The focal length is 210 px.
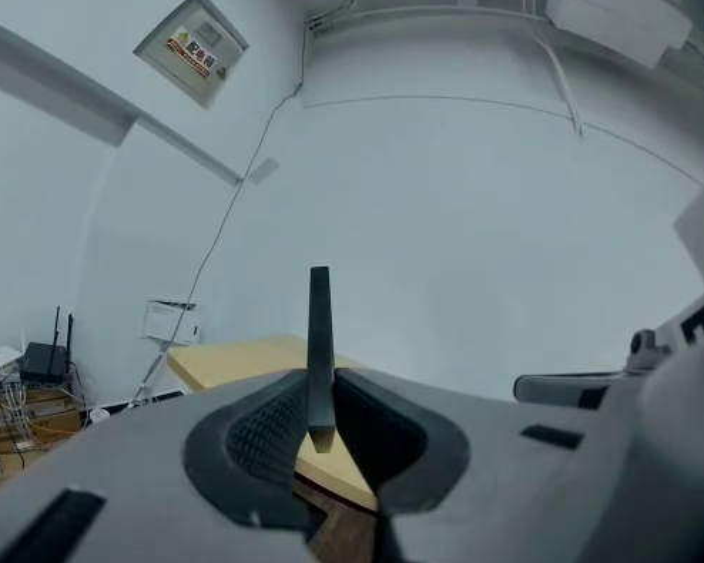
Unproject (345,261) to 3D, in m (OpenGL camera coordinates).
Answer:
(-0.027, 0.087, -0.938)

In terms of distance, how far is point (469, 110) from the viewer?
2.728 ft

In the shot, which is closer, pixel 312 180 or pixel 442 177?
pixel 442 177

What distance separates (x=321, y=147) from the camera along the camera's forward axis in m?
1.036

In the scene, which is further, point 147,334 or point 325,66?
point 325,66

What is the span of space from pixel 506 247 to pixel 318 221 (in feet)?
2.683

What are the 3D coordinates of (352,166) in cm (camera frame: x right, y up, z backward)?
(1.6, 56.8, -97.5)

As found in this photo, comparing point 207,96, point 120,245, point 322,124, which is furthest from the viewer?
point 322,124

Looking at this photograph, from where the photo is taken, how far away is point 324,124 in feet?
3.450

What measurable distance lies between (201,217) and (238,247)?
10.75 inches

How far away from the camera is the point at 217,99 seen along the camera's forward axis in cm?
70.5

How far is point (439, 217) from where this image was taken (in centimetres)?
84.9

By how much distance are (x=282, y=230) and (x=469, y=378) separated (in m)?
1.060

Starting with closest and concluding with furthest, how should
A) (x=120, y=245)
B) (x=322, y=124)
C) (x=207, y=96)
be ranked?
(x=120, y=245) < (x=207, y=96) < (x=322, y=124)

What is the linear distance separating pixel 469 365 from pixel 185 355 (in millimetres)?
923

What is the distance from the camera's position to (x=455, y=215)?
0.832m

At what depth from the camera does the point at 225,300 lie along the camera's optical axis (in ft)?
3.621

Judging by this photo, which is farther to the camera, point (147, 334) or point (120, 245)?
point (147, 334)

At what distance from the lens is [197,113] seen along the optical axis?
651 millimetres

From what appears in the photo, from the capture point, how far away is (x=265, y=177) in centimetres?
112.1

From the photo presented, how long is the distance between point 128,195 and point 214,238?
19.81 inches

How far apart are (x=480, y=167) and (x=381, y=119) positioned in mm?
563

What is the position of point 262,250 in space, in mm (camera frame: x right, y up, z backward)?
(-471, 163, -1066)
